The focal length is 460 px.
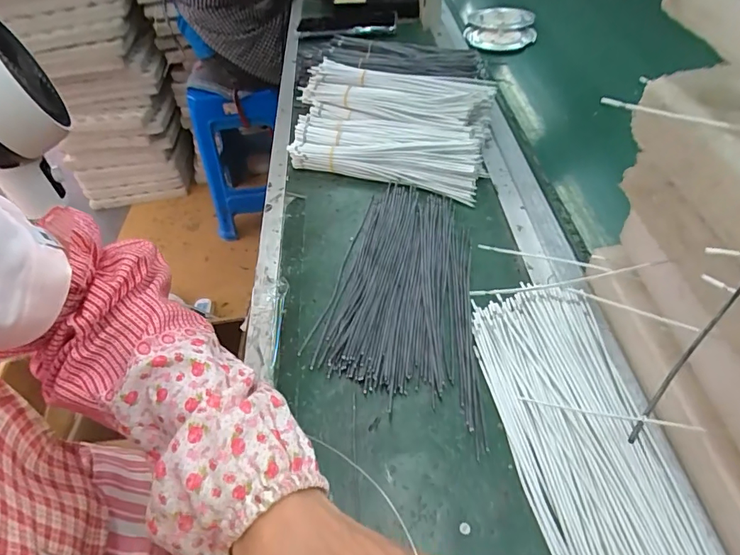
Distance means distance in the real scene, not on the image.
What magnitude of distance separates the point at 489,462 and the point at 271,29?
1301 millimetres

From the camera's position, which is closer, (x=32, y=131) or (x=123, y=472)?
(x=123, y=472)

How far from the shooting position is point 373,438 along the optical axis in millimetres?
304

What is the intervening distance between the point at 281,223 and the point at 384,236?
107 millimetres

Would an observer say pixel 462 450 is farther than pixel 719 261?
Yes

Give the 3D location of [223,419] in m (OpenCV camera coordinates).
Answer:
(-0.072, 0.070, 0.224)

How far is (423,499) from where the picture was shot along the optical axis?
0.276 meters

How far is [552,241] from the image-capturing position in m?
0.404

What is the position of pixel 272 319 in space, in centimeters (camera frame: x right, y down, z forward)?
(-7.9, 3.4, 37.1)

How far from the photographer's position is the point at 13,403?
0.223 meters

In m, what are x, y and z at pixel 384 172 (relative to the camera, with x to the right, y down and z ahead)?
(0.016, -0.112, 0.484)

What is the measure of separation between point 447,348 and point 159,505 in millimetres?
210

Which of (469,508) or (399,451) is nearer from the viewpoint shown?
(469,508)

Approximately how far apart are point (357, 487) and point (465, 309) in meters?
0.154

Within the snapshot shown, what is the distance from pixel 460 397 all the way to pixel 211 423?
16.9 cm

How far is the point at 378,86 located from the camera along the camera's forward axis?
1.747 ft

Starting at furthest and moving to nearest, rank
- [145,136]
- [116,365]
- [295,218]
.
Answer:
[145,136]
[295,218]
[116,365]

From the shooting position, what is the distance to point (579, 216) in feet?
1.452

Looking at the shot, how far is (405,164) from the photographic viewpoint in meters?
0.480

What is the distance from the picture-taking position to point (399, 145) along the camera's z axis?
19.05 inches

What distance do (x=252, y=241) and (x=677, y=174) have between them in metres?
1.507

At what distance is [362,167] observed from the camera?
1.603 ft

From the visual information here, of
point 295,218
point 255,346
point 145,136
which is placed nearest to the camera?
point 255,346
